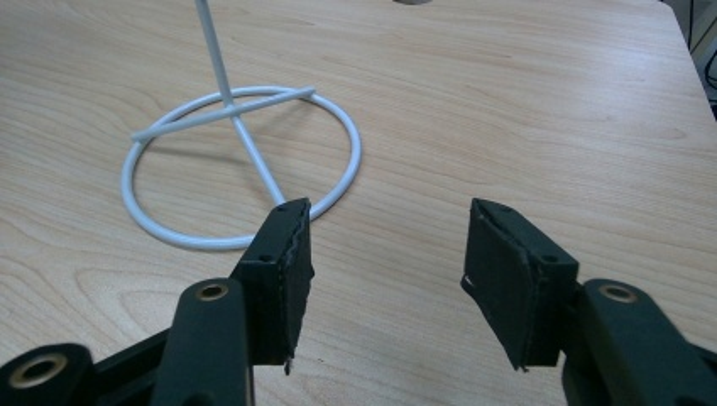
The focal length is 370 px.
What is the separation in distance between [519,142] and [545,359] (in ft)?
0.57

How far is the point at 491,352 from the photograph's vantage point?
142 mm

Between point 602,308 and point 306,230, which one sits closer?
point 602,308

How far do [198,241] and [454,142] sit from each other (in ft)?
0.50

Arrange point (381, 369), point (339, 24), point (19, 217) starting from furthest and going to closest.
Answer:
point (339, 24), point (19, 217), point (381, 369)

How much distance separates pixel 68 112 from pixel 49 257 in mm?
127

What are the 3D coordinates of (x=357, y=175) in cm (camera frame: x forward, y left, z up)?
(20.6, 0.0, 1.5)

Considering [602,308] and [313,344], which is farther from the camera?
[313,344]

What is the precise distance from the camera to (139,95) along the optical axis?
26.1 cm

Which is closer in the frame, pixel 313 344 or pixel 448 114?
pixel 313 344

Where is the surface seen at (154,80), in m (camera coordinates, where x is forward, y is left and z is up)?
(0.274, 0.153, 0.092)

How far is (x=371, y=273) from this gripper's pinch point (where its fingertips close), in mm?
59

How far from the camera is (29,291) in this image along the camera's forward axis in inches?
6.31

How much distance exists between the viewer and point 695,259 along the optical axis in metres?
0.17

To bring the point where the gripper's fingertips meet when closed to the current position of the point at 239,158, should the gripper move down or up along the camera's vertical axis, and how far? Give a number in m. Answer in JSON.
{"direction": "up", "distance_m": 0.033}

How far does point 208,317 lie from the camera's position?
6.1cm

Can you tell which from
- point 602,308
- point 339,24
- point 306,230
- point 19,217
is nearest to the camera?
point 602,308

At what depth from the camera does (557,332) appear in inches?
2.84

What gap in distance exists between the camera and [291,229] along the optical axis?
0.280ft

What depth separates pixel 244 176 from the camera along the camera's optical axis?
0.677 feet

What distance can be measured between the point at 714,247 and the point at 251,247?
8.42 inches

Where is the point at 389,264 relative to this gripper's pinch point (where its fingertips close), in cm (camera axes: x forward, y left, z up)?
(5.5, -0.6, -2.2)

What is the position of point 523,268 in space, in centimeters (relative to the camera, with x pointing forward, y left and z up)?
(7.3, -3.3, -1.3)

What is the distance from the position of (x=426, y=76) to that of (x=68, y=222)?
9.49 inches

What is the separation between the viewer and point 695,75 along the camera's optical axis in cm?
27.4

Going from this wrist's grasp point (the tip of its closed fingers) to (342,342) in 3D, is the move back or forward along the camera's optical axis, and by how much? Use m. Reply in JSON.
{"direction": "forward", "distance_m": 0.033}

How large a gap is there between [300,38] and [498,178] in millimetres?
215
